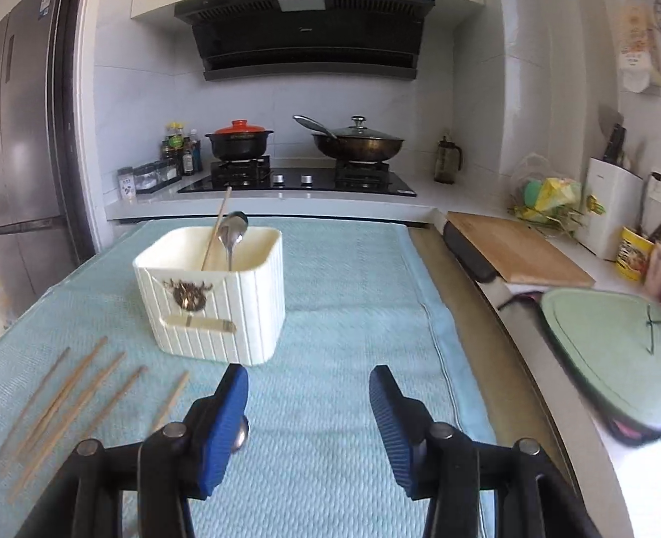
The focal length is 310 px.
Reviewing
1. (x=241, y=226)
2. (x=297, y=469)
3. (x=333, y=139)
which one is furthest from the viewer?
(x=333, y=139)

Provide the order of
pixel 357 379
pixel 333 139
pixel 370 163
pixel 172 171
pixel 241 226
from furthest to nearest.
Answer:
pixel 172 171, pixel 370 163, pixel 333 139, pixel 241 226, pixel 357 379

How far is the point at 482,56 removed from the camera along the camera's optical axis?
2.571ft

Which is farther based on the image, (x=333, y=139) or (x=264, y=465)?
(x=333, y=139)

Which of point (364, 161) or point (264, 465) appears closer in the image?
point (264, 465)

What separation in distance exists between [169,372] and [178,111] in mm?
1322

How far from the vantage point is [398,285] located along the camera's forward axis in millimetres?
524

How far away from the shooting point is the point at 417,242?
27.87 inches

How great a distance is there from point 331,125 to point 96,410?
1276 mm

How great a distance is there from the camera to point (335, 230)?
2.417ft

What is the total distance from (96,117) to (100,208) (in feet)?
1.022

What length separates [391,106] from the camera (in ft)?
3.849

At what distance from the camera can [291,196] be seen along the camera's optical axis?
0.813m

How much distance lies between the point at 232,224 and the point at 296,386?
22.3cm

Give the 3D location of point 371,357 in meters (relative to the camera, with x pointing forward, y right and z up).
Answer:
(0.365, 0.052, -0.107)

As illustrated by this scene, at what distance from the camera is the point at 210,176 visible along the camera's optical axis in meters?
1.086

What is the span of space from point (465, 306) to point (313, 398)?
0.990 ft

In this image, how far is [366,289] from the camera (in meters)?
0.509

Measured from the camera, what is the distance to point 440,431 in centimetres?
7.3

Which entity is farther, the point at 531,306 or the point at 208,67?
the point at 208,67

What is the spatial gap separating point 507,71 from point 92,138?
4.176 feet

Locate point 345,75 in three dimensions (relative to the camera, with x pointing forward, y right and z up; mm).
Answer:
(1121, 77, 821)

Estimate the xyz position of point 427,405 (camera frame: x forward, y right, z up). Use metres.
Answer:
(0.294, 0.106, -0.143)
